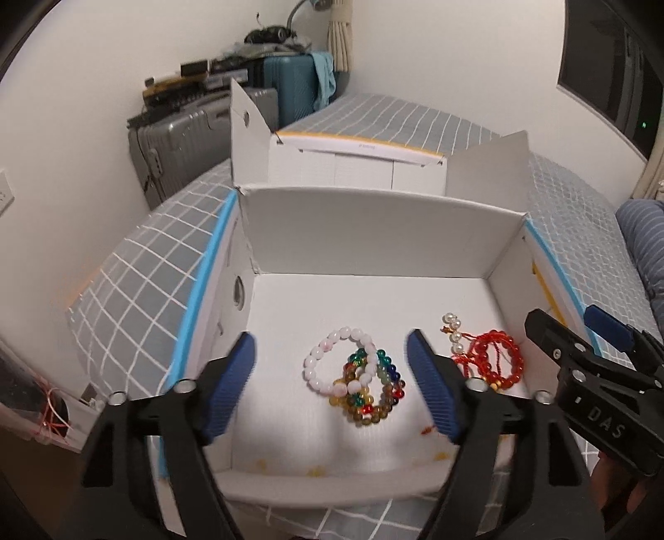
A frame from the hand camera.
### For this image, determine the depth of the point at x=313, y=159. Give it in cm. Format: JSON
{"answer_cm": 41.7}

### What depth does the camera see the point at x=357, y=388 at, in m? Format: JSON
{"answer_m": 0.201}

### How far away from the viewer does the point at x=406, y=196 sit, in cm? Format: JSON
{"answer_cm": 22.7}

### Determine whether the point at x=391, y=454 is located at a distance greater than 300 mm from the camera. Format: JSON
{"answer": false}

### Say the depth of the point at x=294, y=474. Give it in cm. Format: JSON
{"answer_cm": 16.5}

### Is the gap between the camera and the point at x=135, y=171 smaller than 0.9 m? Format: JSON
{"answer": true}

